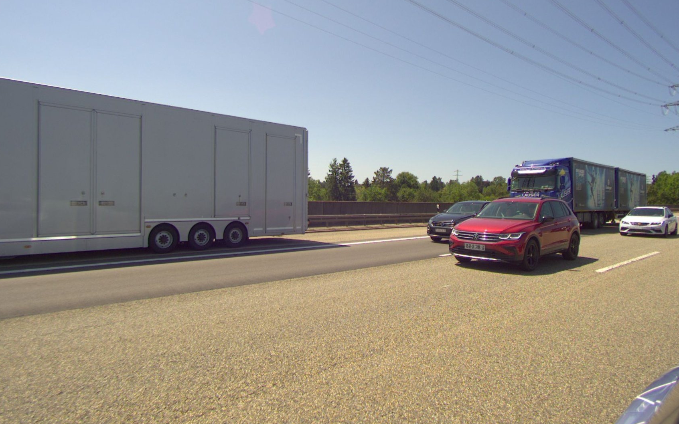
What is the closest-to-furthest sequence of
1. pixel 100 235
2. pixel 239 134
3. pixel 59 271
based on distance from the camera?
pixel 59 271
pixel 100 235
pixel 239 134

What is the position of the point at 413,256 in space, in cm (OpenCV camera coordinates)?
(196, 115, 1069)

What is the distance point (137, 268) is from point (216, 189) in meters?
3.99

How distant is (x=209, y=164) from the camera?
38.8 ft

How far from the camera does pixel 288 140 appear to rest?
13.8 m

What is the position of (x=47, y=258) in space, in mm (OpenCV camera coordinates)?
(-7121, 1090, 9557)

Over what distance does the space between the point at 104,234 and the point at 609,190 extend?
91.3 feet

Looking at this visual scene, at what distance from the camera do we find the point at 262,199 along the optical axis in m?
13.1

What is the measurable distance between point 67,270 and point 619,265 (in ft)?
40.6

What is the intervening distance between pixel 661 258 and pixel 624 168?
20.7m

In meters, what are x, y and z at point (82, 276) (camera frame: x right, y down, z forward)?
(-4.93, 1.19, 7.54)

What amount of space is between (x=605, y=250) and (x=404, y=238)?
686cm

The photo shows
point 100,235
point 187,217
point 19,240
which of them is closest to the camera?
point 19,240

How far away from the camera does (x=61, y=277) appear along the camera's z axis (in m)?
7.39

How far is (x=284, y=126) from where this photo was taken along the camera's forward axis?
13640 mm

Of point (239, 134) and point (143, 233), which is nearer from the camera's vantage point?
point (143, 233)

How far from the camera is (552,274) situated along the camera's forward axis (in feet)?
27.3

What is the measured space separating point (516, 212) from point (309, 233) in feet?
30.6

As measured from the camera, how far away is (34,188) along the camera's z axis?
8.99 m

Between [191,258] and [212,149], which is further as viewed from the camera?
[212,149]

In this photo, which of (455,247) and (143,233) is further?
(143,233)

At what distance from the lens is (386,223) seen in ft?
76.2

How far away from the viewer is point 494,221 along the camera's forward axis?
9.31 metres
